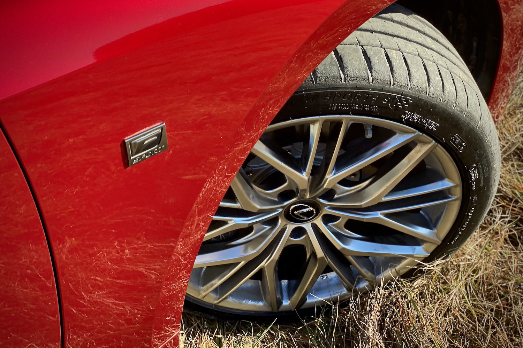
Who's farther from the camera here, the low profile tire seen at <353, 176> or the chrome emblem badge seen at <146, 144>?
The farther one is the low profile tire.

Between the surface at <363, 5> and the surface at <468, 20>, which is nearer the lens?
the surface at <363, 5>

what is distance of the surface at <354, 56> to the camera
No need to be exact.
Its depth is about 1.17 meters.

the depth at the surface at <171, 179>? No need to be exact.
Maybe 1.01 meters.

